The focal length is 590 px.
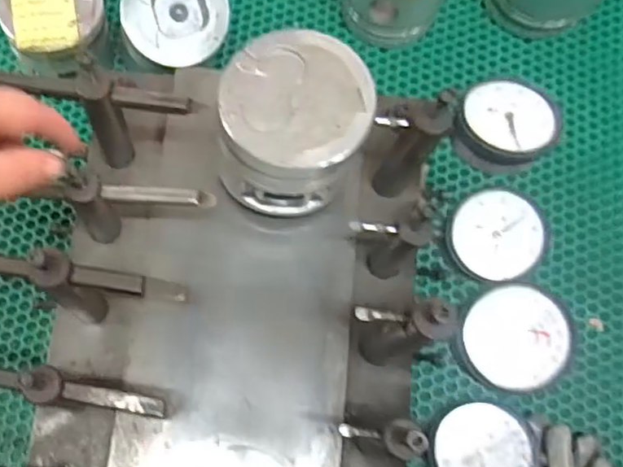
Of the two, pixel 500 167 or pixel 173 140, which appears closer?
pixel 500 167

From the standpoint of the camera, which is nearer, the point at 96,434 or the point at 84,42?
the point at 96,434

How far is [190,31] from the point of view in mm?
527

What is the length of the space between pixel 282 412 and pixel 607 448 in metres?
0.34

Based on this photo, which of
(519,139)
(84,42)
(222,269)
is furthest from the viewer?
(84,42)

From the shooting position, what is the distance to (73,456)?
0.36 meters

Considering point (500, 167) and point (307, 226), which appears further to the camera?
point (307, 226)

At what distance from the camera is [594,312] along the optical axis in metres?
0.61

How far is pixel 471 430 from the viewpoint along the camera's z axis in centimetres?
32.8

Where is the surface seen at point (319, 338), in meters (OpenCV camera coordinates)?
(0.002, 0.072, 0.407)

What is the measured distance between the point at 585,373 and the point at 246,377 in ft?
1.16

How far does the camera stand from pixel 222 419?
378mm

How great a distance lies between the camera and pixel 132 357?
379mm

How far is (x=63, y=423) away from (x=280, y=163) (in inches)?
8.93

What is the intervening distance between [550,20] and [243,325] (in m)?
0.49

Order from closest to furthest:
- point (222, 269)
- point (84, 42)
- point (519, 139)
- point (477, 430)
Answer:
point (477, 430)
point (519, 139)
point (222, 269)
point (84, 42)

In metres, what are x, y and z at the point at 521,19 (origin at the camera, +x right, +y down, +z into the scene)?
(0.205, -0.219, 0.696)

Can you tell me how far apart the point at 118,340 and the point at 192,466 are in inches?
3.94

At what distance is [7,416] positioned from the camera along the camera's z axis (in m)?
0.47

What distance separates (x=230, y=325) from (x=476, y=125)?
194 millimetres

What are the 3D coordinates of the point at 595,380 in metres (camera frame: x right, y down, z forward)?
(0.247, 0.137, 0.595)

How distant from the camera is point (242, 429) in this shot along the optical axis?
378mm

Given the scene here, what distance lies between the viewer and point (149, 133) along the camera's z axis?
0.45 metres
